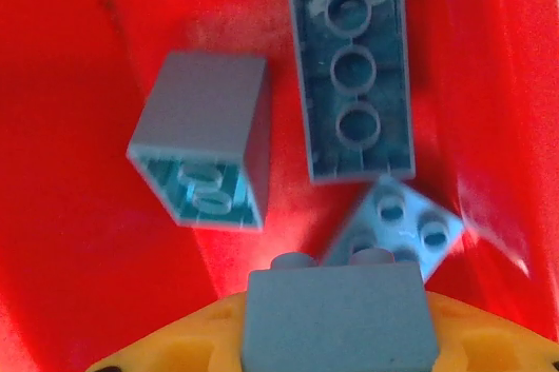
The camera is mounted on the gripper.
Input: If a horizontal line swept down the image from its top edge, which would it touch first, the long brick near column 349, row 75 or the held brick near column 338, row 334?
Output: the long brick
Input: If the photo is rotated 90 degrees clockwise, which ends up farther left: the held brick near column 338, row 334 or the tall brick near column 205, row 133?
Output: the held brick
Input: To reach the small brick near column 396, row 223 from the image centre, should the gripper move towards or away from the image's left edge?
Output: away from
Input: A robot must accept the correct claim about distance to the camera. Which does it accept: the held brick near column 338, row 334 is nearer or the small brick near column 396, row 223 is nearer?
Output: the held brick is nearer
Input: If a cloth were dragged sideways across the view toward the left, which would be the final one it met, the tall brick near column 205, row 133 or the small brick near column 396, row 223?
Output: the tall brick
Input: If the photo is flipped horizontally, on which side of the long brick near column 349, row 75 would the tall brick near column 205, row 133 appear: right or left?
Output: right
